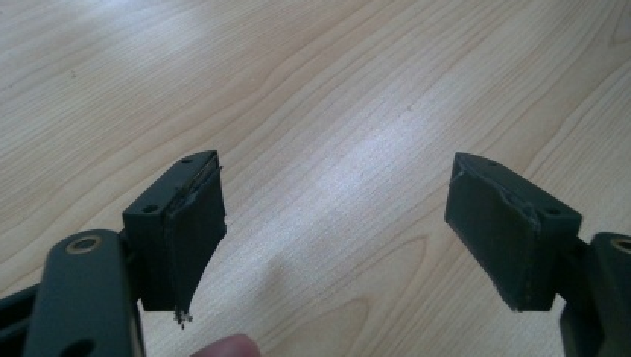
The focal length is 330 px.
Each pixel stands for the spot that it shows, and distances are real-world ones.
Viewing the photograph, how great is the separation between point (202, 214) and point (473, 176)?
7.6 cm

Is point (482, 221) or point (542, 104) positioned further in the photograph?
point (542, 104)

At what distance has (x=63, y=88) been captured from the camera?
195 mm

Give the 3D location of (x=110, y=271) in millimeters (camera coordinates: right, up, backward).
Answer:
(-40, -18, -63)

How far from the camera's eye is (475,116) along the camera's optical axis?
182 millimetres

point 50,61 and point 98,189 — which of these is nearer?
point 98,189

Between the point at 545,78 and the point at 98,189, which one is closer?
the point at 98,189

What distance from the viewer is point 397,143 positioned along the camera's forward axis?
176 millimetres

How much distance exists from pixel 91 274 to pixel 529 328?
159 mm

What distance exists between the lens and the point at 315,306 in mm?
142

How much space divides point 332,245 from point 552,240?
0.311ft

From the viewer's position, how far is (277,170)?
0.558 ft

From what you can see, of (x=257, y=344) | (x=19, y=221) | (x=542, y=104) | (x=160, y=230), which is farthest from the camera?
(x=542, y=104)

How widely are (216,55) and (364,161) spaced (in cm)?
11.5

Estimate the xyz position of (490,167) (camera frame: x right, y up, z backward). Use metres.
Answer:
(0.049, 0.003, -0.093)

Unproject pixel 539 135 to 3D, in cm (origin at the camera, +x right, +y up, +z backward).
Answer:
(12.0, 2.3, -17.7)

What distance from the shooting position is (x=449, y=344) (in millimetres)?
135

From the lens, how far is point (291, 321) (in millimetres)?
140

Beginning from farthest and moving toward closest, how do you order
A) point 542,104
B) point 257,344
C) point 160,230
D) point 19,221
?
point 542,104
point 19,221
point 257,344
point 160,230

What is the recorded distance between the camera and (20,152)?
177 millimetres

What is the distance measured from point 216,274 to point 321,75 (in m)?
0.12

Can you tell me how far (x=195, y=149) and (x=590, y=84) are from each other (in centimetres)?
22.8

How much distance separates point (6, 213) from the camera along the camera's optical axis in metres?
0.16
